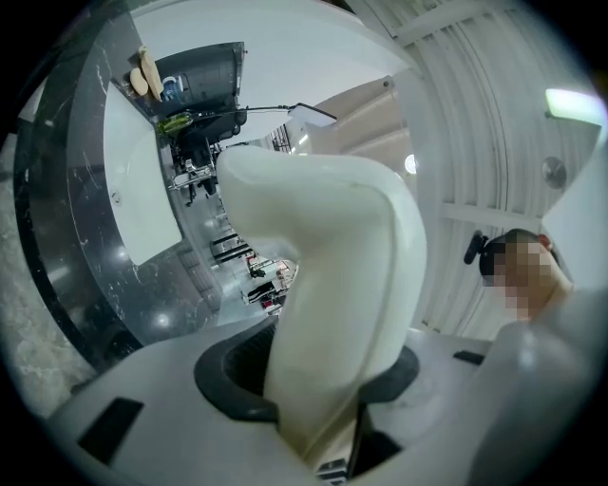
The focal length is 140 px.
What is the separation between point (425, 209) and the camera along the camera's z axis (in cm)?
128.8

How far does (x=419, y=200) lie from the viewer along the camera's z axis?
1.301 meters

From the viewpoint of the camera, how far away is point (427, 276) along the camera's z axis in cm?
155.6
